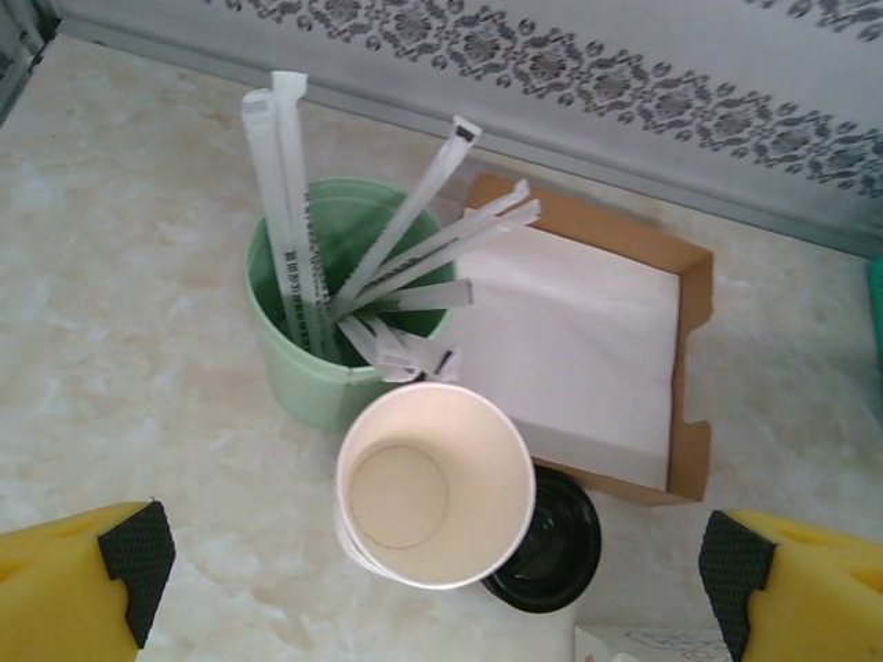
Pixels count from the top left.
Please give the horizontal and the vertical move that line up the jaws with the white stick located at <464, 134>. No need to be exact.
13 mm right / 45 mm up

Along the gripper's forward direction, how far do the fingertips have left to the white stick located at <464, 134>? No need to be exact.
205 mm

